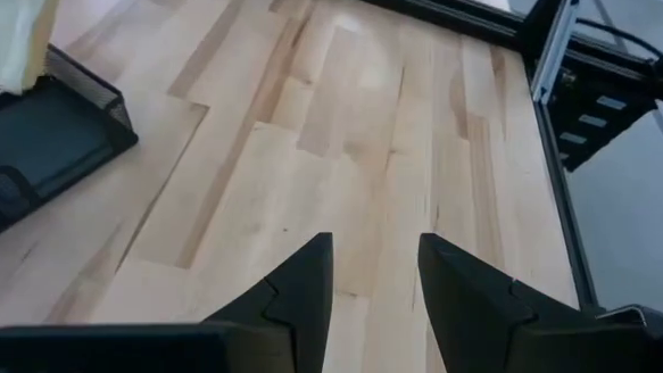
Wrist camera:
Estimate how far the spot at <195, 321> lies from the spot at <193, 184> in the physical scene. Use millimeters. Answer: 108
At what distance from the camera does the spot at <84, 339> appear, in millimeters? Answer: 35
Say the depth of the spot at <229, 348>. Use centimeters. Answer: 3.5
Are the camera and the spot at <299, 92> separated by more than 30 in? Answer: No
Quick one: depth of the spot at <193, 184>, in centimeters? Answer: 29.9
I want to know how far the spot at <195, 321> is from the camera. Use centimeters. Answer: 24.3
